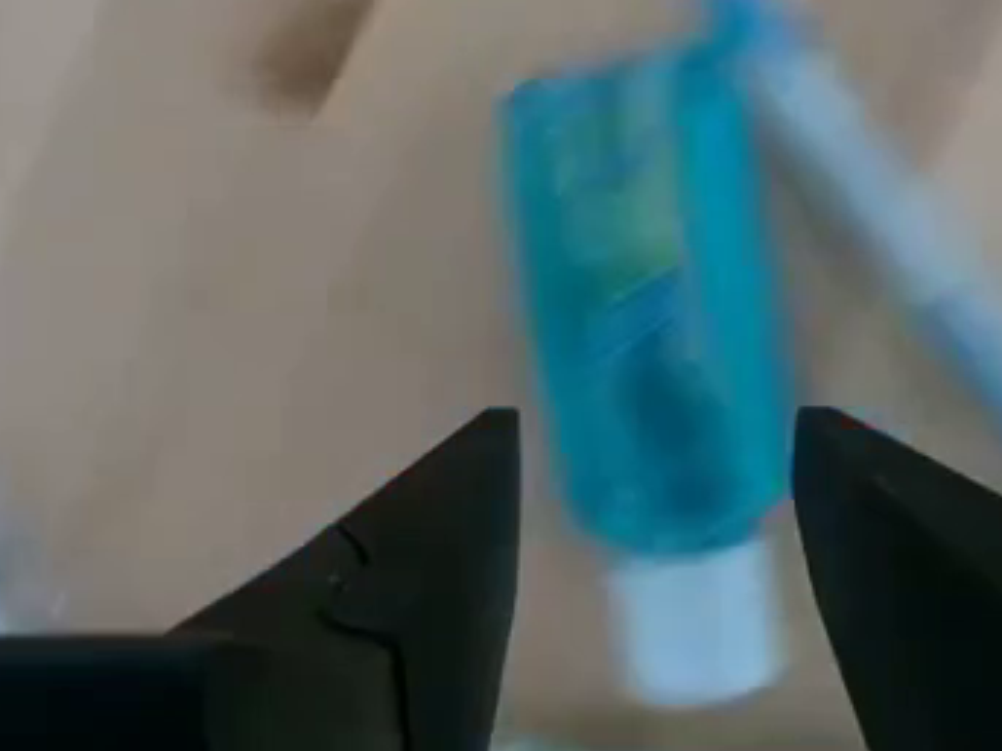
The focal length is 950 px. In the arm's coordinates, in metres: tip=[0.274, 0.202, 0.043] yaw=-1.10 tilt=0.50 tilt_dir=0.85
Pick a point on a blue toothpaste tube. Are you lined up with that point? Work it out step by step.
Blue toothpaste tube: pixel (635, 322)
Going straight down, the gripper lands at: (683, 429)
Gap right in the image ~ -0.007 m
Gap up in the image ~ 0.016 m
Image right, in the arm's axes = (cos(yaw), sin(yaw)) = (cos(-1.10), sin(-1.10)) = (0.454, -0.891)
Image up, in the arm's axes = (-sin(yaw), cos(yaw)) = (0.891, 0.454)
Move = gap right * image right + gap up * image up = -0.007 * (0.454, -0.891) + 0.016 * (0.891, 0.454) = (0.011, 0.014) m
Goal = tip + move = (0.274, 0.202) + (0.011, 0.014) = (0.285, 0.216) m
Length of the move = sqrt(0.011**2 + 0.014**2) = 0.018 m
Lined up (within 0.02 m)? 0.018 < 0.02, so yes
